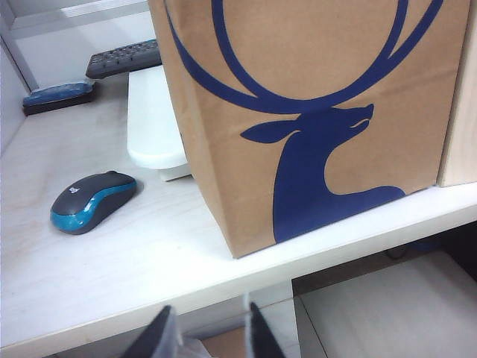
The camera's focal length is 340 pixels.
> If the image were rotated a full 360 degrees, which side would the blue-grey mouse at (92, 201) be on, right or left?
left
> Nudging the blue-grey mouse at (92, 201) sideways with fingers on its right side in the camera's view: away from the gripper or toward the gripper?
away from the gripper
